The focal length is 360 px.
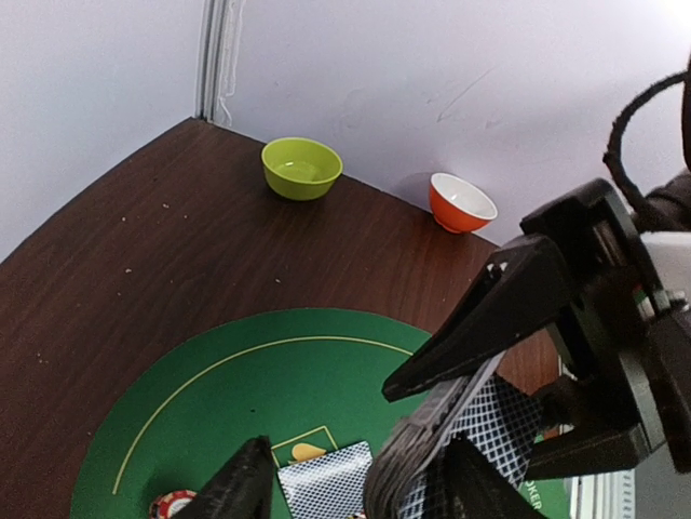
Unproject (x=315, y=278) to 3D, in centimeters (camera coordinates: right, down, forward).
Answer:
(-4.6, 0.9, 41.9)

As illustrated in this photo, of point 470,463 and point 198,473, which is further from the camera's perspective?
point 198,473

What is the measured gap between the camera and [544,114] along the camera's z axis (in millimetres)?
459

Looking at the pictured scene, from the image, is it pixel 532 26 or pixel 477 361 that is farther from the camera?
pixel 532 26

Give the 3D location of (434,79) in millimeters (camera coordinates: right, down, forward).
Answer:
(117, -284, 483)

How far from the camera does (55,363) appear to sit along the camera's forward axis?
0.258 m

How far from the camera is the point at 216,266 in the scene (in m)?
0.390

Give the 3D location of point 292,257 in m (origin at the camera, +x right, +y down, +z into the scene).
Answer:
(-0.076, -0.015, 0.430)

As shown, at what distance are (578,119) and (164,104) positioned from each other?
652mm

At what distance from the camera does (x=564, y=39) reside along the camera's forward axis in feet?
1.235

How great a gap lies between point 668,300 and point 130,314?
1.332 feet

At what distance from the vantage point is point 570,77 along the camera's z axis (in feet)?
1.341

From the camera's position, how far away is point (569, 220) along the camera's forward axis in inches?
4.17

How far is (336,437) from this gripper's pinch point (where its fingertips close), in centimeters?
23.2

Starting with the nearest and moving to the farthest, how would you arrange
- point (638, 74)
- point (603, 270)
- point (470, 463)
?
1. point (470, 463)
2. point (603, 270)
3. point (638, 74)

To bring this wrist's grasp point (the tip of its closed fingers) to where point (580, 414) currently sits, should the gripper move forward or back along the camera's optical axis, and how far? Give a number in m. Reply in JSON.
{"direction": "forward", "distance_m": 0.022}

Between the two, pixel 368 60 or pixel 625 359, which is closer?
pixel 625 359

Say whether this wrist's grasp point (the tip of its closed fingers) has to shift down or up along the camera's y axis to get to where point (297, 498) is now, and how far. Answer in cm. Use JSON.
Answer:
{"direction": "down", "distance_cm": 13.6}

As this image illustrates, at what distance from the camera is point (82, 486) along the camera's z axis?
0.202 metres

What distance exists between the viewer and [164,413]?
10.61 inches

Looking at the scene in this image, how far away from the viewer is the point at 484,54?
0.434 metres

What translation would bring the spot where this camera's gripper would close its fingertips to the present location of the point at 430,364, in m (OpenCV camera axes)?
(0.024, -0.021, 0.023)

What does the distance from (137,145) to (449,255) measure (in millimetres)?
513

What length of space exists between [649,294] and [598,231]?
2.7 cm

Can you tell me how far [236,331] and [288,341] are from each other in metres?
0.053

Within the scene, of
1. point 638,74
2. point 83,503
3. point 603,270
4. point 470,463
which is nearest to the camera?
point 470,463
